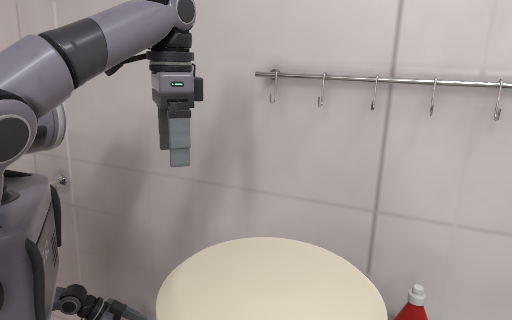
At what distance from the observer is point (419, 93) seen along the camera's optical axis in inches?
28.20

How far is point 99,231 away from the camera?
1.152 meters

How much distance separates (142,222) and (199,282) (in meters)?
0.731

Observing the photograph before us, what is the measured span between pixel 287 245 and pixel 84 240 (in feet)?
3.072

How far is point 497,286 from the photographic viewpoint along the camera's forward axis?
73.7 cm

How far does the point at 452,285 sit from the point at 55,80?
0.800m

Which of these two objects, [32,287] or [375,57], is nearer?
[32,287]

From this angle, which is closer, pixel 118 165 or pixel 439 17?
pixel 439 17

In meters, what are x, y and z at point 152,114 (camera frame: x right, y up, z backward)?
(-0.270, 0.119, -0.975)

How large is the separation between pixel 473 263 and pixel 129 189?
865 mm

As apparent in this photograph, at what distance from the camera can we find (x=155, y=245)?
1072 millimetres

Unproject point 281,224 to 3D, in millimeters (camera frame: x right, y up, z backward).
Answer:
(61, -155, -896)

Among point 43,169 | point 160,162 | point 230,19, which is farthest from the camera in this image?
point 43,169

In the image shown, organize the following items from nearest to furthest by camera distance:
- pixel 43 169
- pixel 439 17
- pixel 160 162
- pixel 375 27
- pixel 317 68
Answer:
1. pixel 439 17
2. pixel 375 27
3. pixel 317 68
4. pixel 160 162
5. pixel 43 169

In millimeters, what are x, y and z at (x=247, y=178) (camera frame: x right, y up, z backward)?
(-21, -45, -905)

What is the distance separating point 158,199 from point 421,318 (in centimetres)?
69.4

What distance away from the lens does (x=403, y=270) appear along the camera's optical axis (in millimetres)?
804

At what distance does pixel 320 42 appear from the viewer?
768 mm

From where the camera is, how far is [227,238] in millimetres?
968

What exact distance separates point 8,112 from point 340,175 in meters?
0.627

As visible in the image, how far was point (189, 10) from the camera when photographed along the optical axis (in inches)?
20.65

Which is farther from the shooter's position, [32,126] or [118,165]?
[118,165]

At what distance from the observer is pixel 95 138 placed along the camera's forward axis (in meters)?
1.073
